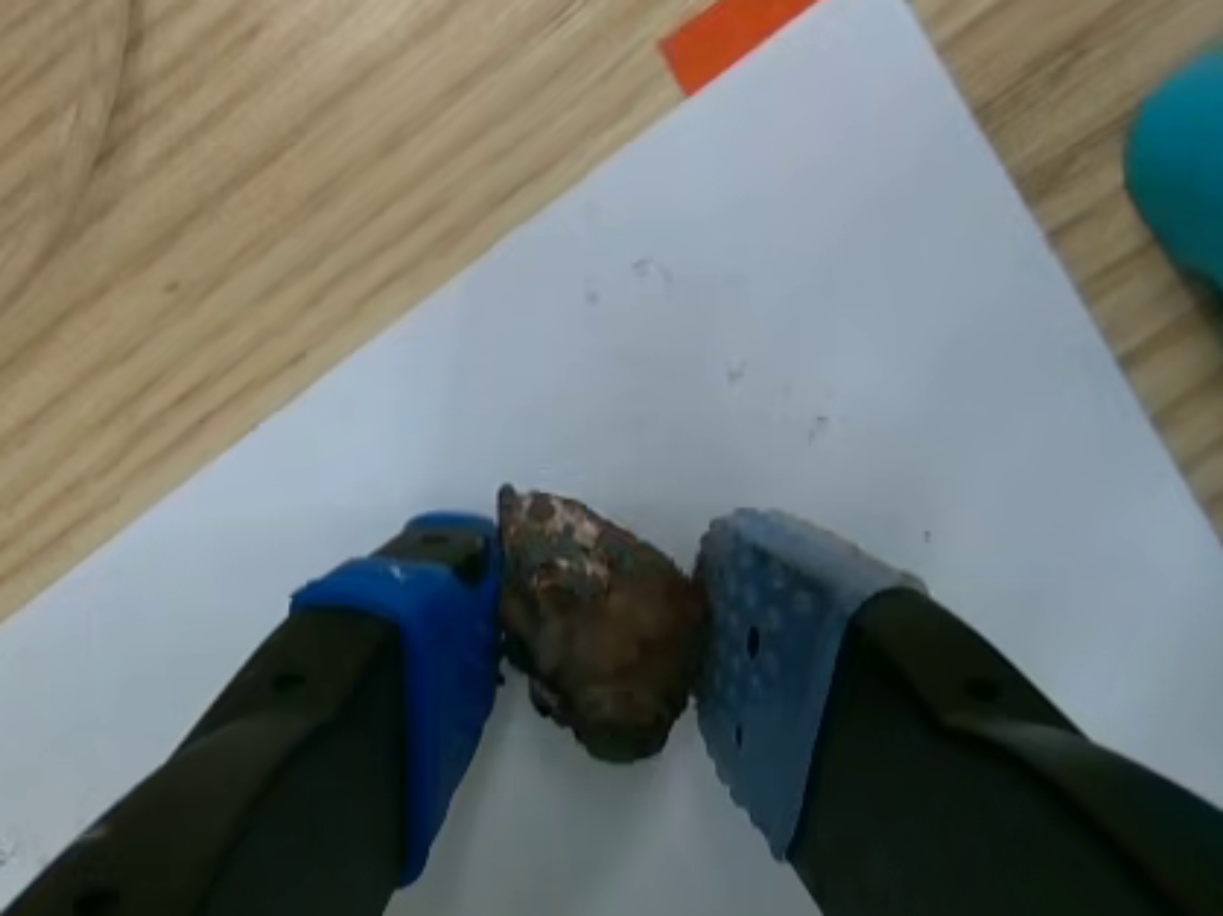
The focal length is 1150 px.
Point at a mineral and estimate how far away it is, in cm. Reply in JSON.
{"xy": [596, 625], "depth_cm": 12.3}
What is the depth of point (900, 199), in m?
0.109
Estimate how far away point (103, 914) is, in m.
0.074
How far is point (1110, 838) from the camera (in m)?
0.076
